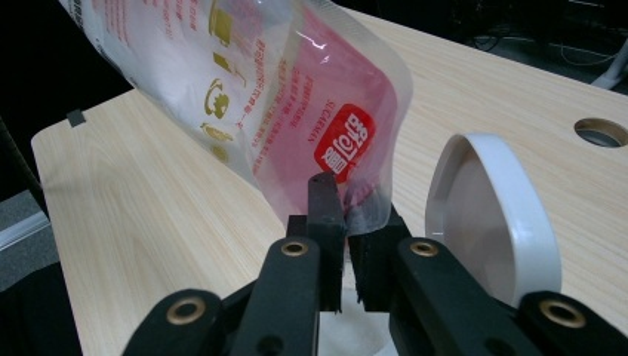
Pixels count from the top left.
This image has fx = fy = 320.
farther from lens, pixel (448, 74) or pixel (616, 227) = pixel (448, 74)
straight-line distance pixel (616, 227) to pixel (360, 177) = 12 in
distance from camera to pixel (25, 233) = 44 in
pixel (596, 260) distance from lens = 10 in
